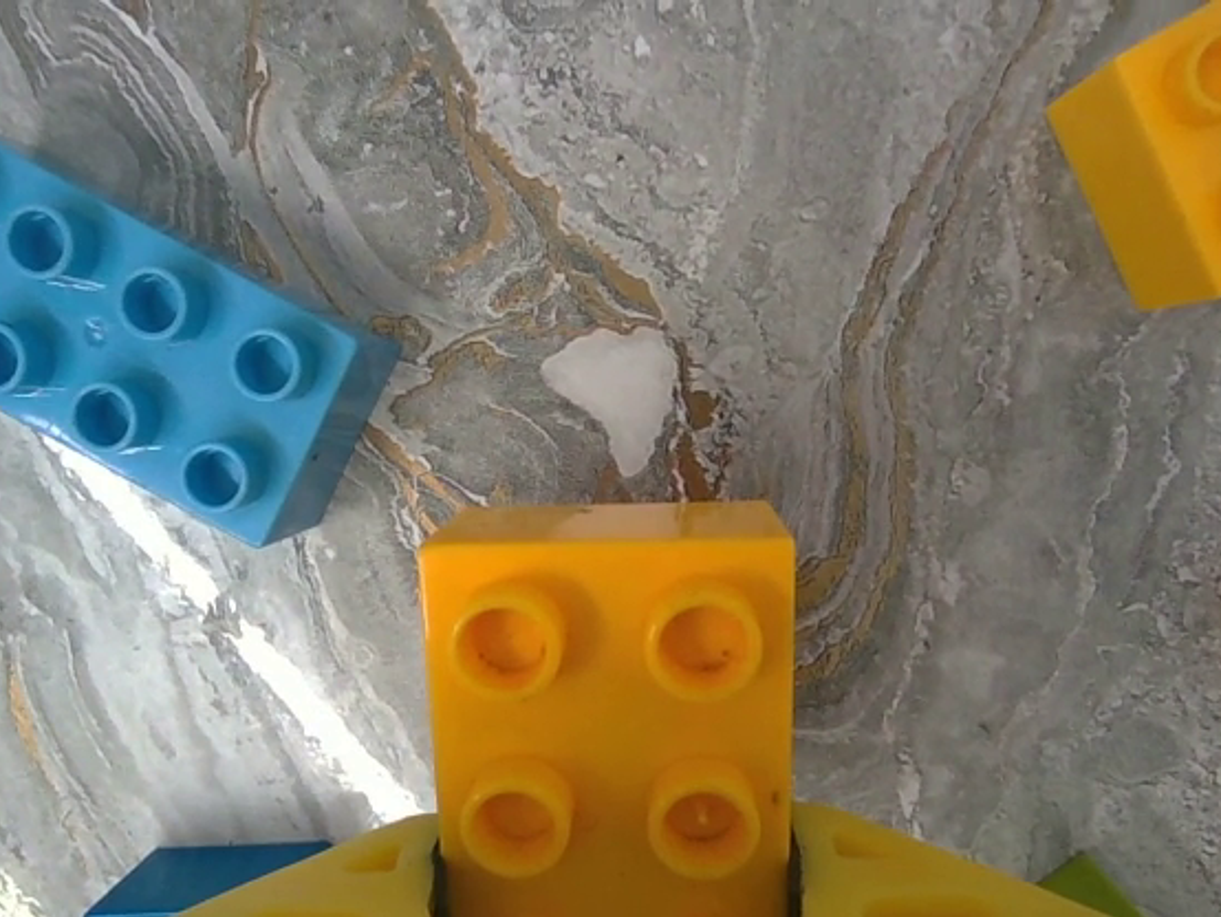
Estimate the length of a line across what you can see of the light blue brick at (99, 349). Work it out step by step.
True span ≈ 3.1 cm
Endpoints: (55, 437), (161, 231)
Span in the image = sqrt((161 - 55)^2 + (437 - 231)^2) = 232 px
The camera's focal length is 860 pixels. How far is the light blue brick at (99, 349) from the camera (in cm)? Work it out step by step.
Depth = focal length * true span / span in the image = 860 * 3.1 / 232 = 11.5 cm
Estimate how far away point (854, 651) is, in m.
0.13
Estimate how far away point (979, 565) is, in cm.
12.9
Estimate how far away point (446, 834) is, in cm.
7.9
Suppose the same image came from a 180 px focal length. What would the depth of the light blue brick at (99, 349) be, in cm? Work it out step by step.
Depth = focal length * true span / span in the image = 180 * 3.1 / 232 = 2.4 cm
